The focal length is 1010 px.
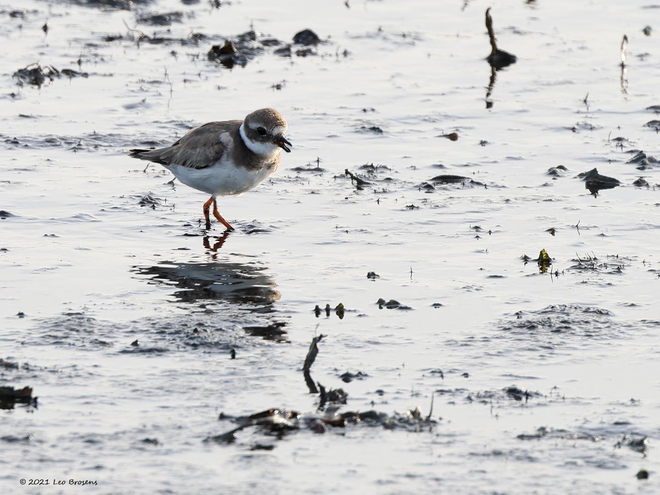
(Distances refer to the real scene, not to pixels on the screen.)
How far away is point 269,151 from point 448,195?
2.47 metres

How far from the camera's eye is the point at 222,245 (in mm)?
10531

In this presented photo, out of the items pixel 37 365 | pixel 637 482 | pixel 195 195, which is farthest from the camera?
pixel 195 195

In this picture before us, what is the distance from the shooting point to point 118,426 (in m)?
6.32

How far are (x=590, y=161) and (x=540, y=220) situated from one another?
8.53 feet

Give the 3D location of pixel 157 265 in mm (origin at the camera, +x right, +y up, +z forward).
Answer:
(-1649, -173, 9688)

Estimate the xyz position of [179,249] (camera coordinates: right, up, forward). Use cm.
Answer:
(-153, -2, 1031)

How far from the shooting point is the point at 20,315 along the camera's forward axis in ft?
26.6

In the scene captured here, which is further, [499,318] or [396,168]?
[396,168]

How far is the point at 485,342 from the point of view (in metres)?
7.88

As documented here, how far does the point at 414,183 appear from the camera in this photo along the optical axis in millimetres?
12562

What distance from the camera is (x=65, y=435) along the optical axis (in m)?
6.18

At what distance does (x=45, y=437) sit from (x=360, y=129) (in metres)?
9.42

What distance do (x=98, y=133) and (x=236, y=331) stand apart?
22.9ft

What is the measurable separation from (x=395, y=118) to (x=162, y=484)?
10.5m

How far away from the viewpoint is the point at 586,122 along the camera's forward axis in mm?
15297

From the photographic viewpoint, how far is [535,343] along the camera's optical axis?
7.88m

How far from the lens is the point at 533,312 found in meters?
8.46

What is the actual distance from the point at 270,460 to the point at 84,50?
1449 cm

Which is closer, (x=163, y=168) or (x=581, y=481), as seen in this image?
(x=581, y=481)

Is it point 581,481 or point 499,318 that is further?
point 499,318

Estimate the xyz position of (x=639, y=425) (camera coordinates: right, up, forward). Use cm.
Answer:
(200, -115, 654)

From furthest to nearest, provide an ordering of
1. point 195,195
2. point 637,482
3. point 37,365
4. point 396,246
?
point 195,195
point 396,246
point 37,365
point 637,482
